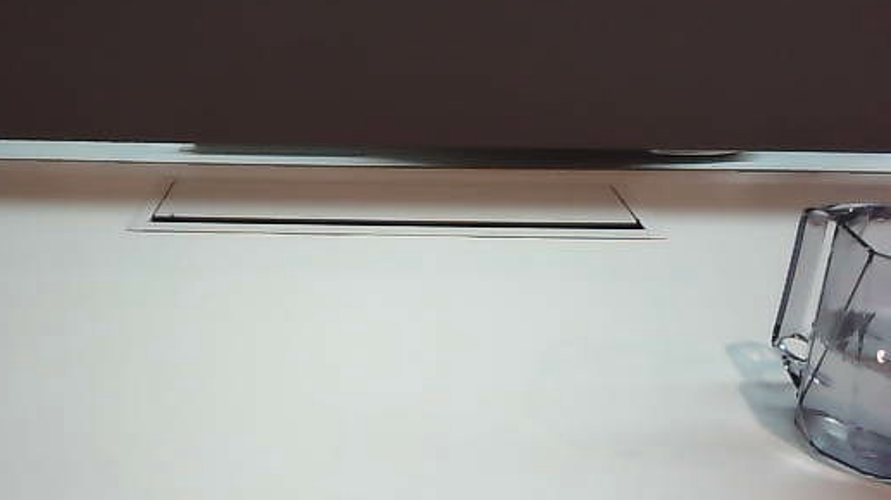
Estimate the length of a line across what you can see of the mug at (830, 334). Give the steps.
Real size ≈ 11.8 cm
Endpoints: (830, 206), (830, 462)
Size in the image = 462 - 206 = 256 px
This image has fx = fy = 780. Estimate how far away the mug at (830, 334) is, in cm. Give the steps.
Distance = focal length · real size / size in the image = 780 · 11.8 / 256 = 36.0 cm
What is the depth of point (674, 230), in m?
0.595
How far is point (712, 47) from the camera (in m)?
0.645
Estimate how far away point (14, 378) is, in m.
0.418
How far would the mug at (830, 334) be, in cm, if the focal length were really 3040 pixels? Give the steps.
Distance = focal length · real size / size in the image = 3040 · 11.8 / 256 = 140.1 cm
